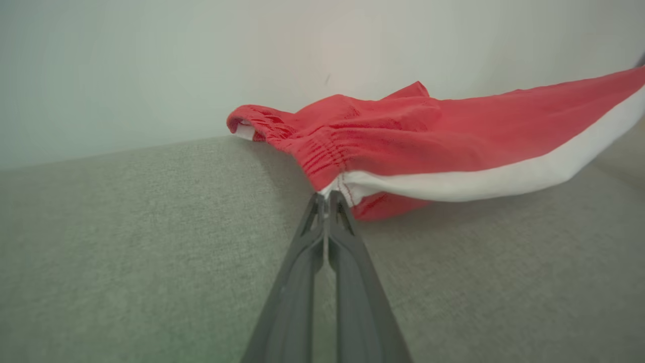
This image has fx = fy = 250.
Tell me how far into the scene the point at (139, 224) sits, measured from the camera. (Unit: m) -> 0.147
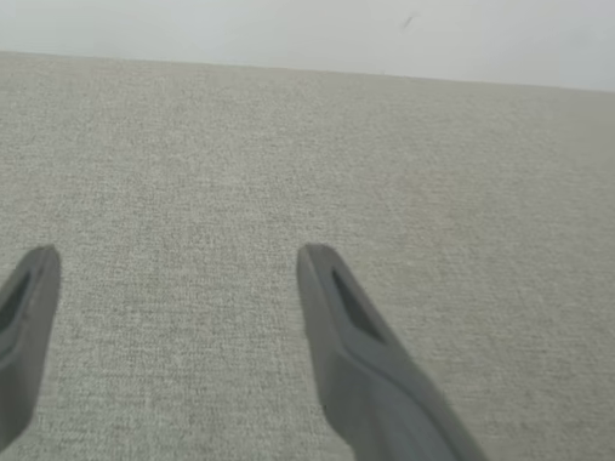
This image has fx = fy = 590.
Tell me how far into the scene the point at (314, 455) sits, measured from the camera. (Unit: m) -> 0.192
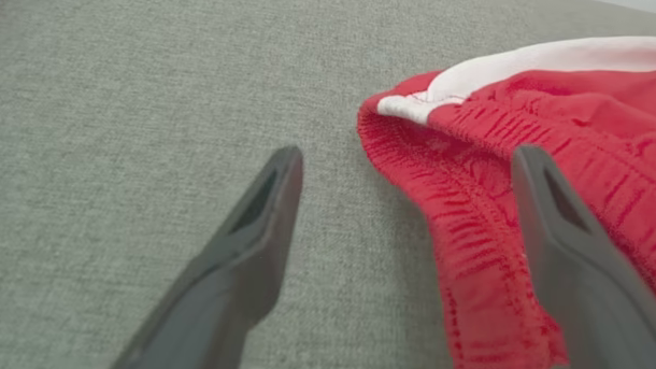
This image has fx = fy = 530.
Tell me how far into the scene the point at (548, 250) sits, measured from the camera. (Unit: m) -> 0.081
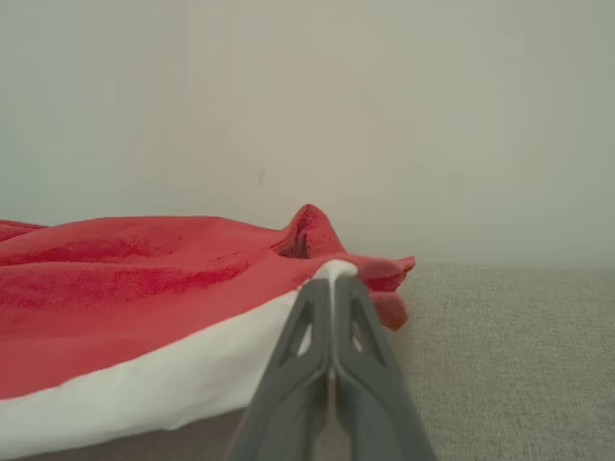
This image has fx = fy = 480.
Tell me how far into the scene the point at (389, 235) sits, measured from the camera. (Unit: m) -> 0.470
